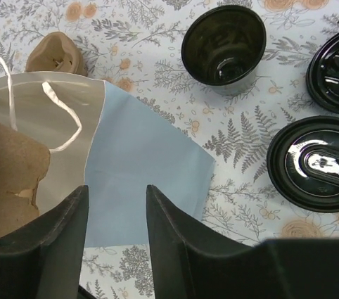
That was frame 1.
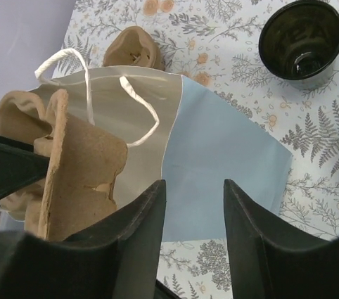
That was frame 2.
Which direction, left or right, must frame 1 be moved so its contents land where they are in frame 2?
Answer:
Right.
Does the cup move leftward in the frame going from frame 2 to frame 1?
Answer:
Yes.
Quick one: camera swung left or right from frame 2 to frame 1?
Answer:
Right.
